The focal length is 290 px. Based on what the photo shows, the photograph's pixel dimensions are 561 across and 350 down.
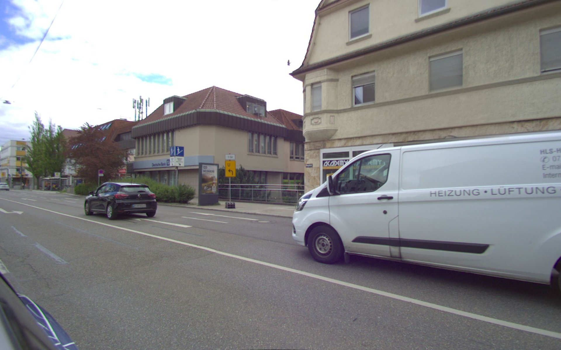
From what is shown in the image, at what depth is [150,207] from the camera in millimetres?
10723

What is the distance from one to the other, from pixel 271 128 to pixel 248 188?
11.4m

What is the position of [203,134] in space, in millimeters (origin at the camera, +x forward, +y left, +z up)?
(27811, 6943, 3672)

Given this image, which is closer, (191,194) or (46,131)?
(191,194)

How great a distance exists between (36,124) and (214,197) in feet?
248

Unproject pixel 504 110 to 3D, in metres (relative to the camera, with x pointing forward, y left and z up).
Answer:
(10.20, -7.97, 2.17)

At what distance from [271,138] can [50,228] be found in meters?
26.2

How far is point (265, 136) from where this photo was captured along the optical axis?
33.3 metres

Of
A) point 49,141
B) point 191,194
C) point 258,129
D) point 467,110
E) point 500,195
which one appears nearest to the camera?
point 500,195

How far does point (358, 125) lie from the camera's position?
13745 mm

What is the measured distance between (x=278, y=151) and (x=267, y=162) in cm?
235

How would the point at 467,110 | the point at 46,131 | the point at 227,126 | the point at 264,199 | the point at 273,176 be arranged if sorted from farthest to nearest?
the point at 46,131 > the point at 273,176 > the point at 227,126 > the point at 264,199 > the point at 467,110

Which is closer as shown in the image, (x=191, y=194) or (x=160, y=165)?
(x=191, y=194)

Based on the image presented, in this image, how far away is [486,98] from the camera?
1041 centimetres

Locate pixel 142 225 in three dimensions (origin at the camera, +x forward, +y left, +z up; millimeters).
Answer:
(9838, 4515, -1684)

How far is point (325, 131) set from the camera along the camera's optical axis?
569 inches

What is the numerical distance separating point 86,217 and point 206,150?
1589 cm

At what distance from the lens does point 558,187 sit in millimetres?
3103

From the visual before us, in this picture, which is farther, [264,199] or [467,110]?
[264,199]

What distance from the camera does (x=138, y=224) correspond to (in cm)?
991

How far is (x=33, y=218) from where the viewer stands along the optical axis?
40.2ft

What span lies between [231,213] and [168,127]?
65.5 feet

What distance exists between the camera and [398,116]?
40.6ft
